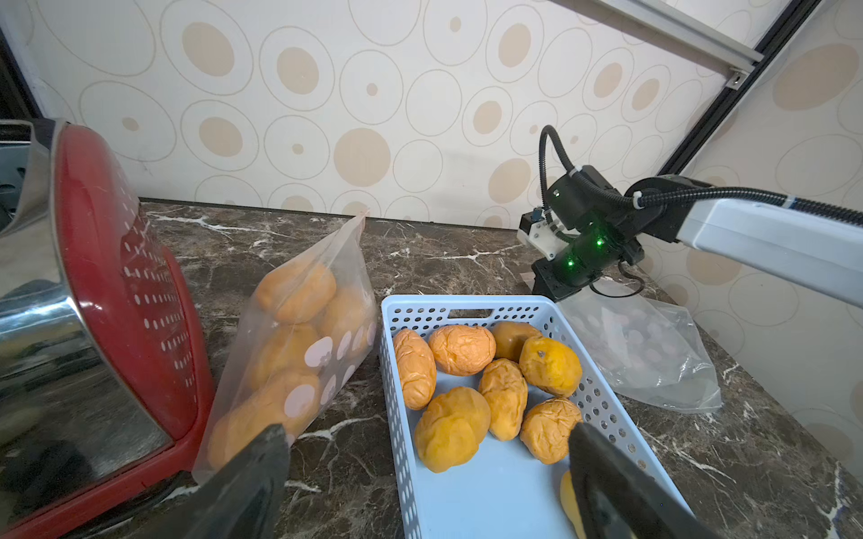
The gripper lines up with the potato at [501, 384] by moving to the right.
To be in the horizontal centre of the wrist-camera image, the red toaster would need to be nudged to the right.
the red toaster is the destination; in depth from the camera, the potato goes closer
